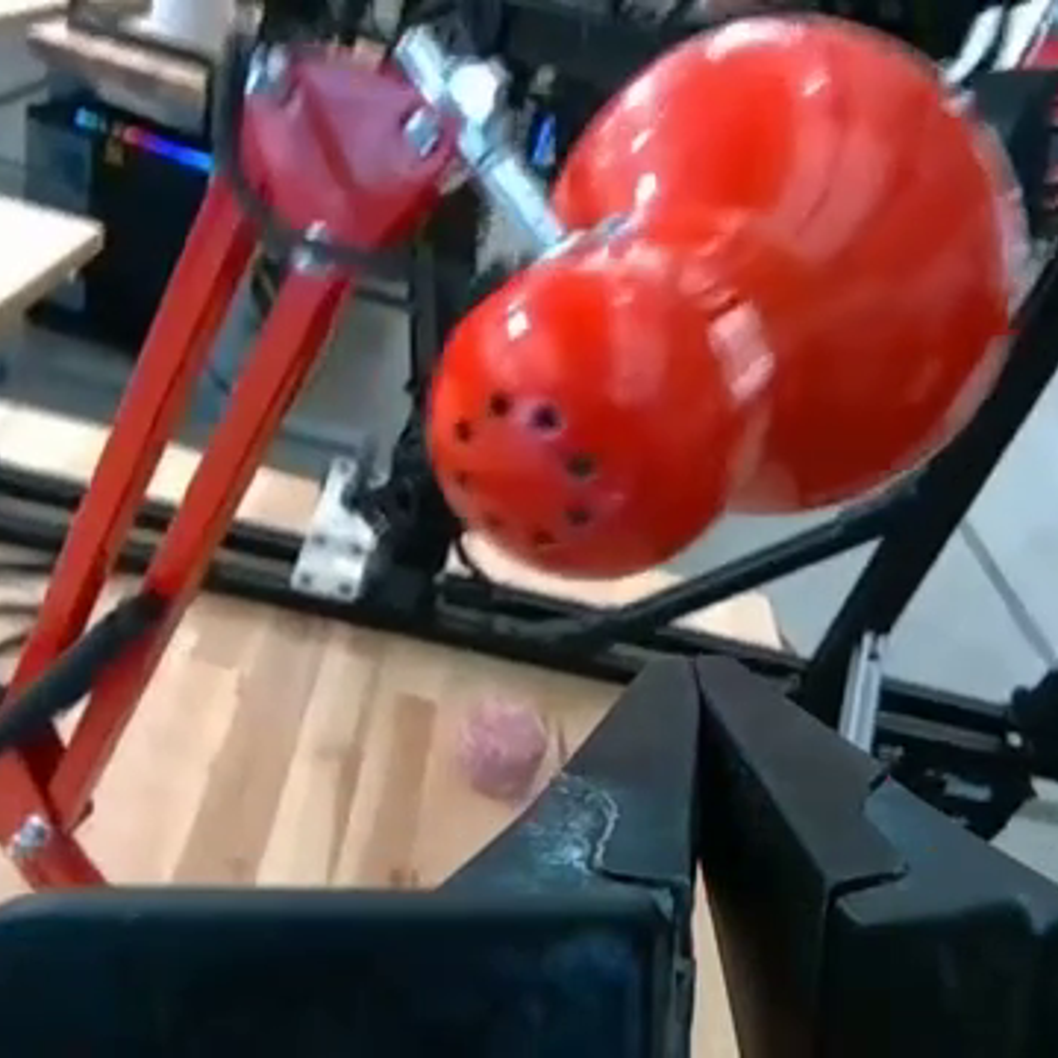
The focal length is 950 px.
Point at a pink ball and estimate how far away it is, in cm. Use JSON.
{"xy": [506, 736], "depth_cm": 64.7}
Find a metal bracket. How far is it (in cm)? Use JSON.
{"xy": [336, 545], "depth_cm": 77.8}
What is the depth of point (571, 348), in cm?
15.2
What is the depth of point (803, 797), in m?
0.070
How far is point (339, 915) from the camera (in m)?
0.035
